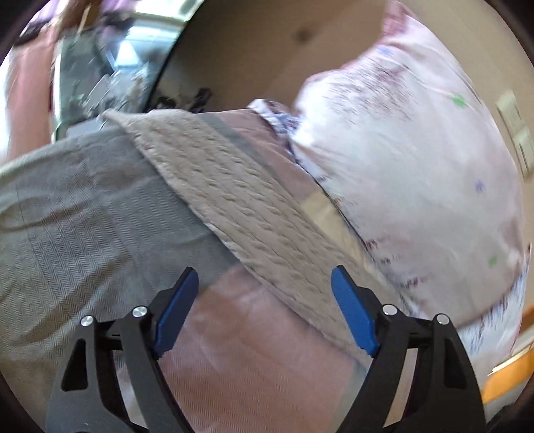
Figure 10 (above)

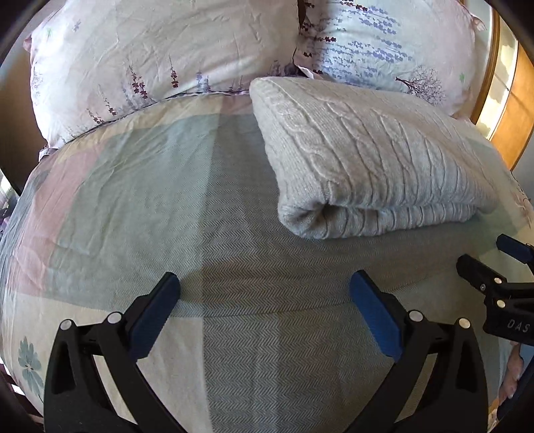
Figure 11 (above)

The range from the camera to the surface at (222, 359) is 12.3 cm.
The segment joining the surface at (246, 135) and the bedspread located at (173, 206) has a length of 12.0 cm.
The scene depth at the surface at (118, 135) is 26.9 cm.
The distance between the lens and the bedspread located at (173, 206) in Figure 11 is 19.4 cm.
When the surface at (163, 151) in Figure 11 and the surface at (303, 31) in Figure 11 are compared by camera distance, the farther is the surface at (303, 31) in Figure 11.
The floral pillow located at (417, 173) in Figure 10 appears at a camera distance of 26.6 cm.
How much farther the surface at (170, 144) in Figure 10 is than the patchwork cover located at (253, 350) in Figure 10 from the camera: 3.5 cm.
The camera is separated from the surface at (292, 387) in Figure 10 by 16.7 cm.
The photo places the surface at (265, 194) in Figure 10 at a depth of 25.4 cm.
